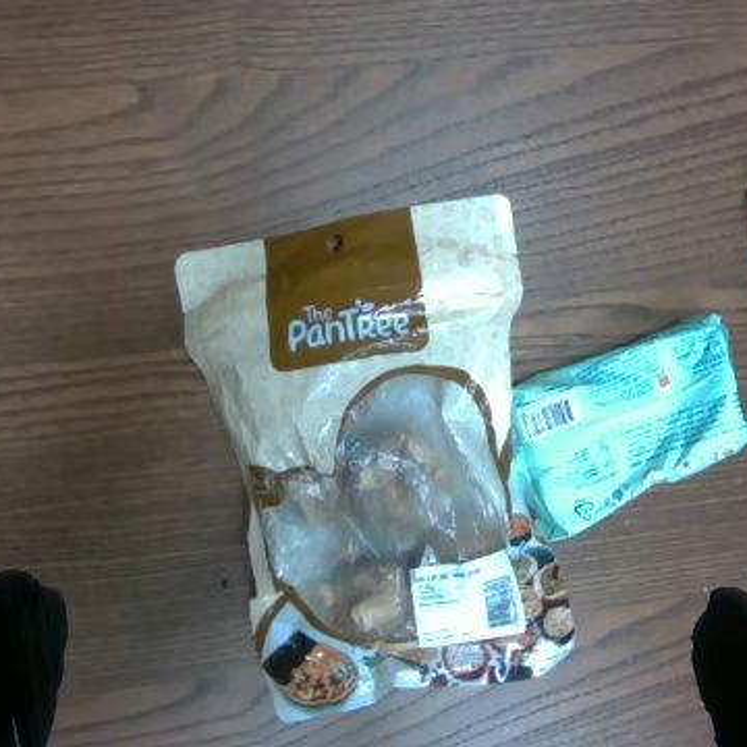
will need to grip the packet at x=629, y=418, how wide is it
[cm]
about 6.6 cm
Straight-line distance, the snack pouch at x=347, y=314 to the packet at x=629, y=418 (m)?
about 0.144 m
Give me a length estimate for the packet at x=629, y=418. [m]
about 0.107 m
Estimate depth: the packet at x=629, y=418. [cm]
about 32.0 cm
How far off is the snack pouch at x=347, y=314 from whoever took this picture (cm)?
about 29.0 cm
